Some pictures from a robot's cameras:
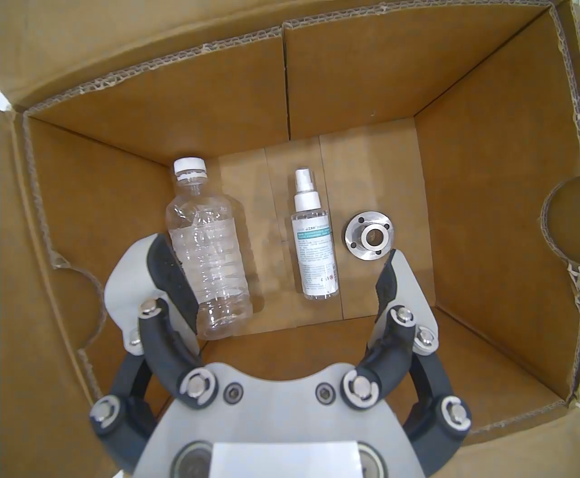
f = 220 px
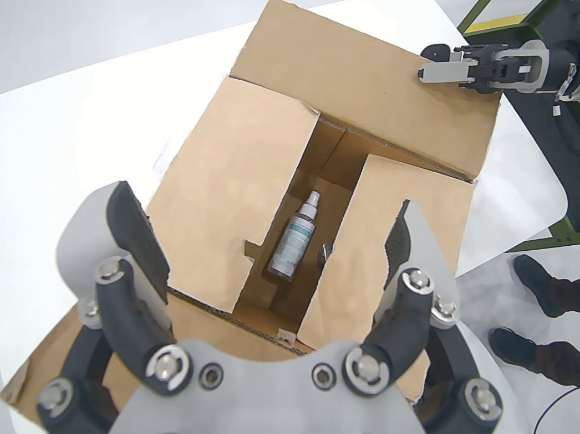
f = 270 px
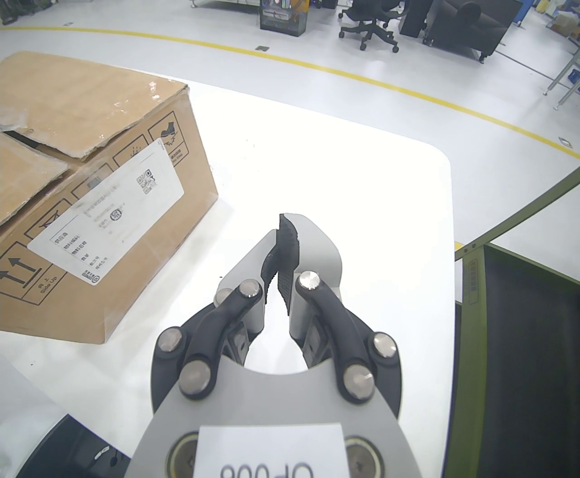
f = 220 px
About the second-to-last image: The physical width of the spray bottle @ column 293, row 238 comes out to 38 mm.
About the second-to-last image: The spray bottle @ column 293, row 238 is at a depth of 372 mm.
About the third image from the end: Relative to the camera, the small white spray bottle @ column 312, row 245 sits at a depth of 222 mm.
